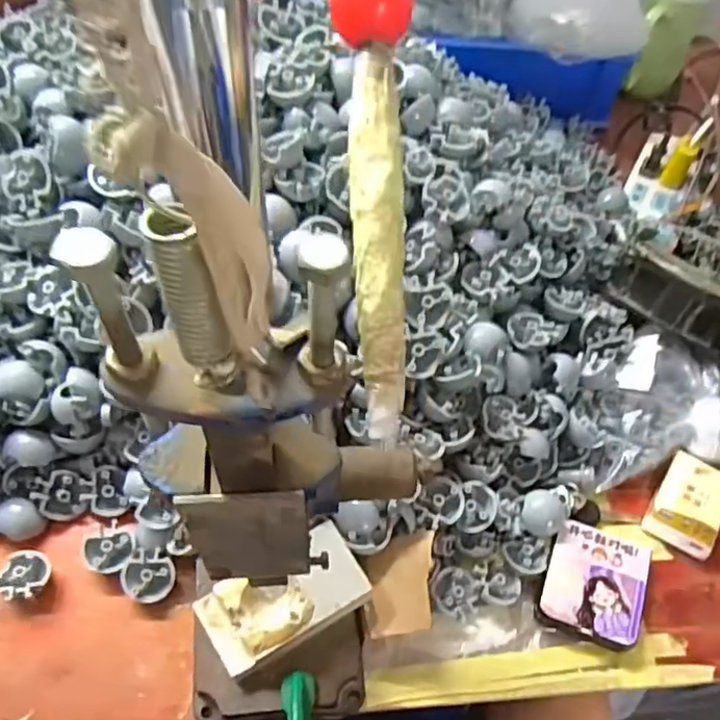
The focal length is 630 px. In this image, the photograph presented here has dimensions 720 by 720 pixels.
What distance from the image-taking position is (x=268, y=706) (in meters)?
0.379

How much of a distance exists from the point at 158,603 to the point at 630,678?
35.9cm

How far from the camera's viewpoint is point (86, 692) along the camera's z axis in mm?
407

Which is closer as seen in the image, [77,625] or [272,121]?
[77,625]

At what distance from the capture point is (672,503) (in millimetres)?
490

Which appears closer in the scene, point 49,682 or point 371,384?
point 371,384

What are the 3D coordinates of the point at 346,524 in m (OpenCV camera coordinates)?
(-0.009, 0.122, 0.435)

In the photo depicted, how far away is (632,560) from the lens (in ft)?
1.511

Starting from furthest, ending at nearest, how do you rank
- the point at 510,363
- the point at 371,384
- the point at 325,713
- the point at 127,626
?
the point at 510,363 > the point at 127,626 > the point at 325,713 > the point at 371,384

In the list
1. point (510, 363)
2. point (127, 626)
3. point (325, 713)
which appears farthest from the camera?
point (510, 363)

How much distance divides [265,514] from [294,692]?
185mm

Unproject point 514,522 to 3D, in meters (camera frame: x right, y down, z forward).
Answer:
(0.121, 0.130, 0.468)

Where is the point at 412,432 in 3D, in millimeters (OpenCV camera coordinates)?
(39, 58, 454)

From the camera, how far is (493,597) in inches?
17.29

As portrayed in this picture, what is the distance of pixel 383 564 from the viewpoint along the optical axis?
435 millimetres

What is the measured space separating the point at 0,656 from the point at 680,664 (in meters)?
0.504

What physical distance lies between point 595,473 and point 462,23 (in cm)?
53.9

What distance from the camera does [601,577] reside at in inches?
17.71

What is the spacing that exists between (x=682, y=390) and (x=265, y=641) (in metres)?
0.407

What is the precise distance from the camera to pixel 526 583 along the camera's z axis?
46.0 cm

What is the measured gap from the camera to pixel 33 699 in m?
0.403

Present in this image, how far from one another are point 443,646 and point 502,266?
0.309m
